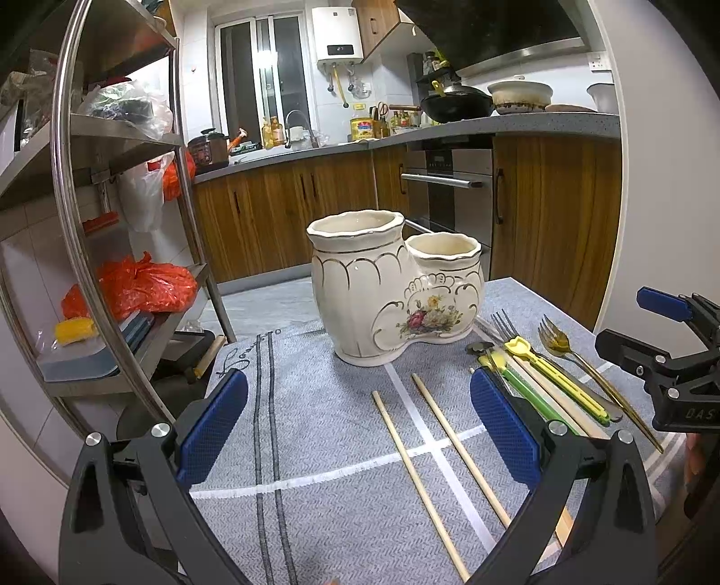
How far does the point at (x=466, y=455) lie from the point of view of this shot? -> 16.1 cm
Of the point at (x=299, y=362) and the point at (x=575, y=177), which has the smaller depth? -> the point at (x=299, y=362)
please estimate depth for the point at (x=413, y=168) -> 107.1 cm
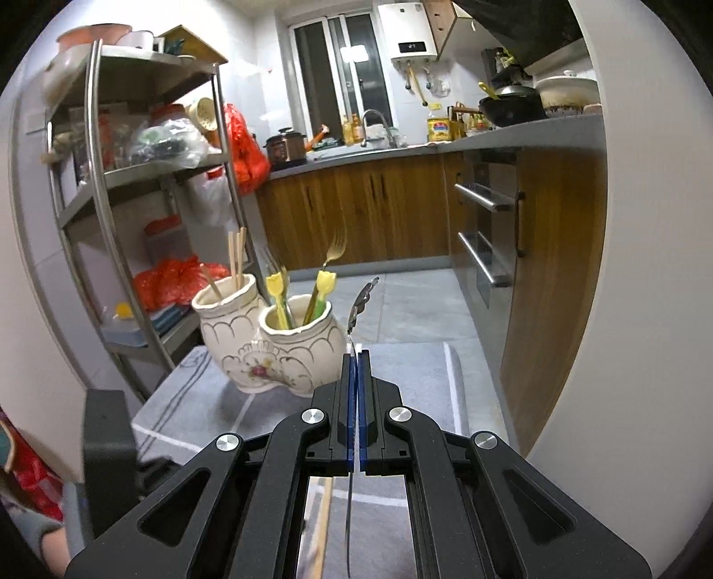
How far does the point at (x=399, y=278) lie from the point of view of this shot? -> 172.3 cm
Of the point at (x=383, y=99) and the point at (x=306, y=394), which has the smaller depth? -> the point at (x=306, y=394)
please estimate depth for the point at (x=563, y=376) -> 35.7 cm
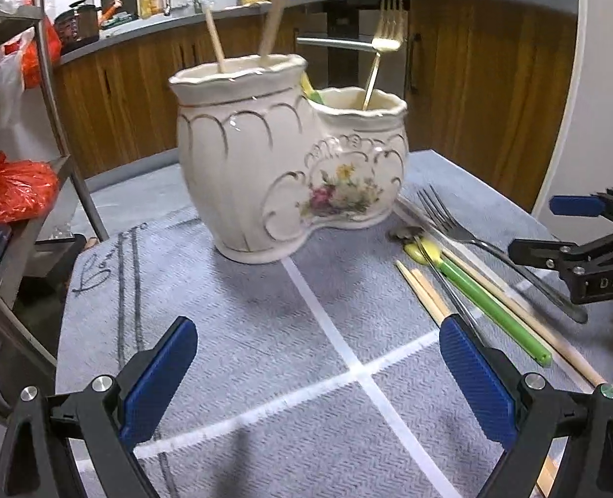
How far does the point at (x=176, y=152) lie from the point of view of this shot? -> 148.4 cm
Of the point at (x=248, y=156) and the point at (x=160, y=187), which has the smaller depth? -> the point at (x=248, y=156)
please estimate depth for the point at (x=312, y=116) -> 17.4 cm
